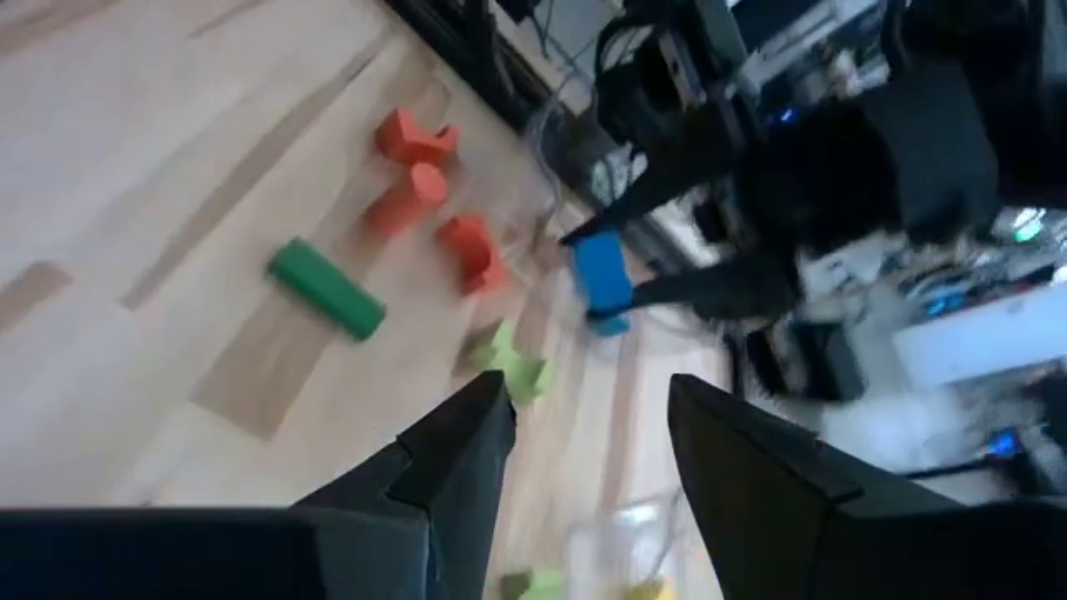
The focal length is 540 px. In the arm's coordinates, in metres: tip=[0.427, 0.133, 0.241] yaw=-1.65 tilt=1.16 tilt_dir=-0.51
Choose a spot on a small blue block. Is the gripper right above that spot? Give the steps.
Small blue block: at (606, 284)
Spot straight below the gripper: (204, 557)
Error right in the picture ~ 0.052 m
Error up in the picture ~ 0.075 m
Picture right, in the arm's axes = (cos(yaw), sin(yaw)) = (cos(-1.65), sin(-1.65)) = (-0.079, -0.997)
Picture up, in the arm's axes = (-sin(yaw), cos(yaw)) = (0.997, -0.079)
Move = error right * picture right + error up * picture up = 0.052 * (-0.079, -0.997) + 0.075 * (0.997, -0.079) = (0.071, -0.058) m
Target = tip + move = (0.427, 0.133) + (0.071, -0.058) = (0.498, 0.075) m
Length of the move = sqrt(0.071**2 + (-0.058)**2) = 0.092 m
Lined up (within 0.02 m)? 0.092 >= 0.02, so no
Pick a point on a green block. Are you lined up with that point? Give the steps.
Green block: at (302, 267)
Spot straight below the gripper: (204, 557)
Error right in the picture ~ -0.006 m (measured parallel to the ground, though from here the point appears right of the landing spot)
Error up in the picture ~ 0.159 m
Picture right, in the arm's axes = (cos(yaw), sin(yaw)) = (cos(-1.65), sin(-1.65)) = (-0.079, -0.997)
Picture up, in the arm's axes = (-sin(yaw), cos(yaw)) = (0.997, -0.079)
Move = error right * picture right + error up * picture up = -0.006 * (-0.079, -0.997) + 0.159 * (0.997, -0.079) = (0.159, -0.007) m
Target = tip + move = (0.427, 0.133) + (0.159, -0.007) = (0.586, 0.126) m
Length of the move = sqrt(0.159**2 + (-0.007)**2) = 0.159 m
Lined up (within 0.02 m)? 0.159 >= 0.02, so no
